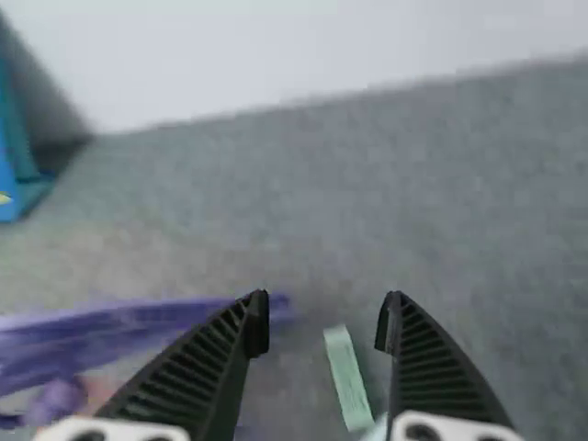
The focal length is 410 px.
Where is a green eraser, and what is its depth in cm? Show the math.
Pixel: (344, 381)
Endpoints: (334, 382), (361, 374)
Size in pixels = sqrt((361 - 334)^2 + (382 - 374)^2) = 28 px
Real size: about 1.7 cm
Depth = focal length * real size / size in pixels = 410 * 1.7 / 28 = 24.9 cm
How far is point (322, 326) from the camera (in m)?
0.29
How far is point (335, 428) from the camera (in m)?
0.24
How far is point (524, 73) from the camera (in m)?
0.39
